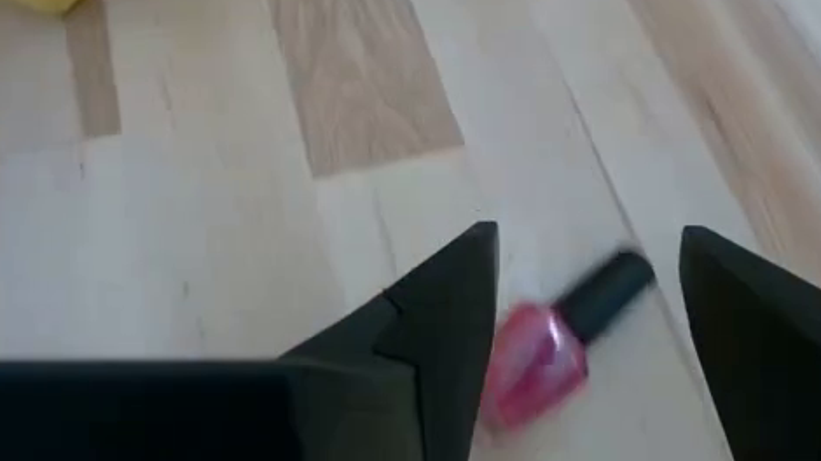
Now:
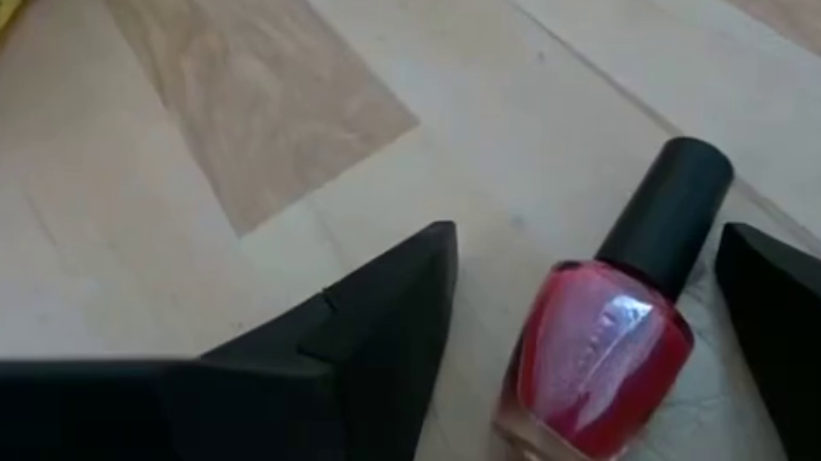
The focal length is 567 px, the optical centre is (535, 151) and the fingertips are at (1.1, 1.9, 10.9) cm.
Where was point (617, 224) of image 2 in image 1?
[570, 290]
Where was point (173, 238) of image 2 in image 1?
[265, 162]
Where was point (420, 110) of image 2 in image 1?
[466, 133]
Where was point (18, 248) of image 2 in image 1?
[146, 116]
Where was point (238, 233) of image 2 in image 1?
[313, 176]
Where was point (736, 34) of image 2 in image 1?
[701, 178]
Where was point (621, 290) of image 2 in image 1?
[558, 332]
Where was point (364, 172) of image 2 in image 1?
[415, 168]
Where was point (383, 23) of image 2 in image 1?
[461, 47]
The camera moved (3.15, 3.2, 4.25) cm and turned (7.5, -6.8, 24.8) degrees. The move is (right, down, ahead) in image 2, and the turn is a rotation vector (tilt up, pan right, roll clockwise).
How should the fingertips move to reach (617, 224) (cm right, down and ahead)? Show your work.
Same point in image 1: (570, 290)
Lens distortion: small
Without the rotation = (570, 290) rotated by (-7.5, 6.8, -24.8) degrees = (714, 329)
Parallax in y = 329 - 224 = 105 px
Pixels from centre = 329 - 151 = 178 px
Depth = (focal length * move down - pixels from centre * move ahead) / parallax = (567 * 3.2 - 178 * 4.25) / 105 = (1814.4 - 756.5) / 105 = 1057.9 / 105 = 10.1 cm
Right of the camera = (x - centre x) * depth / focal length = (617 - 535) * 10.1 / 567 = 1.5 cm
Down from the camera = (y - centre y) * depth / focal length = (224 - 151) * 10.1 / 567 = 1.3 cm
Offset = (right, down, depth) - fingertips = (1.5, 1.3, 10.1) - (1.1, 1.9, 10.9) = (0.4, -0.6, -0.8) cm
Between the fingers? yes
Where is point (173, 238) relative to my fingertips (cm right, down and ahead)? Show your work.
Same point in image 1: (265, 162)
Lens distortion: small
Without the rotation = (265, 162) rotated by (-7.5, 6.8, -24.8) degrees = (380, 329)
Parallax in x = 380 - 173 = 207 px
Pixels from centre = 380 - 535 = -155 px
Depth = (focal length * move right - pixels from centre * move ahead) / parallax = (567 * 3.15 - (-155) * 4.25) / 207 = (1786.05 - (-658.75)) / 207 = 2444.8 / 207 = 11.8 cm
Right of the camera = (x - centre x) * depth / focal length = (173 - 535) * 11.8 / 567 = -7.5 cm
Down from the camera = (y - centre y) * depth / focal length = (238 - 151) * 11.8 / 567 = 1.8 cm
Offset = (right, down, depth) - fingertips = (-7.5, 1.8, 11.8) - (1.1, 1.9, 10.9) = (-8.6, -0.1, 0.9) cm
Between the fingers? no
